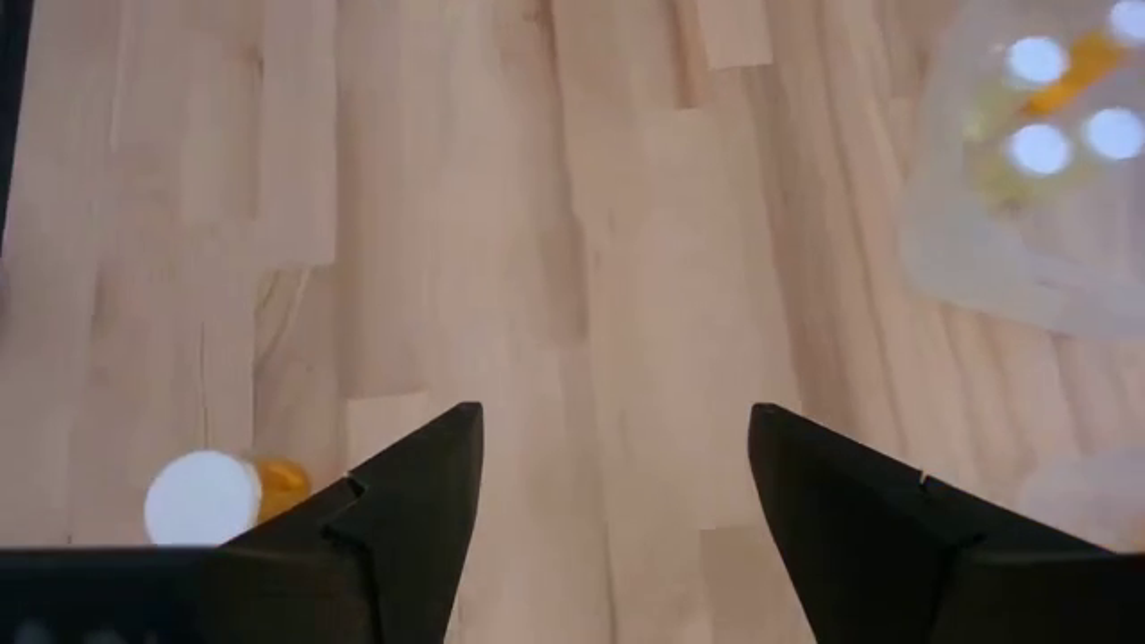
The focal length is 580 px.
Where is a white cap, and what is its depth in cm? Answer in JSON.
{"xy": [204, 494], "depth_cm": 23.6}
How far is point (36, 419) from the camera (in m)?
0.31
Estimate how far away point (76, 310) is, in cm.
32.3
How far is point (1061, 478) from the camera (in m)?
0.30
